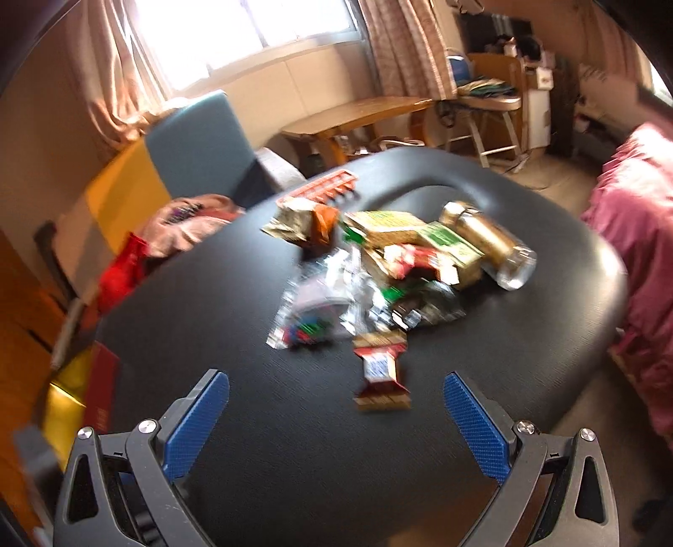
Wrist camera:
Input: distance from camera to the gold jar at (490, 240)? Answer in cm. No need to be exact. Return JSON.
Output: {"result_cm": 21}
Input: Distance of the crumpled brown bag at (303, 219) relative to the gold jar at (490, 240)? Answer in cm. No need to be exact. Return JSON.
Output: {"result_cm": 21}
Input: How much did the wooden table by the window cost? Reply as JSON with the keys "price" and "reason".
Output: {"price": null, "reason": "The price of the table can't be told from the photo."}
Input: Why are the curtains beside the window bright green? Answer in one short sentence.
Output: The curtains aren't green; they're a pinkish beige.
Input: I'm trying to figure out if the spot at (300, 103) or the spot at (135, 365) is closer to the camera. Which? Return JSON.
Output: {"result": "spot at (135, 365)"}
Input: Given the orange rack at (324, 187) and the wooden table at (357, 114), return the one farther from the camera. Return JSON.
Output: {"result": "wooden table"}
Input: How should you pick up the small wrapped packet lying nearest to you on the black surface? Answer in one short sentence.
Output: Close your jaws gently on its sides so that you don't crush what's inside.
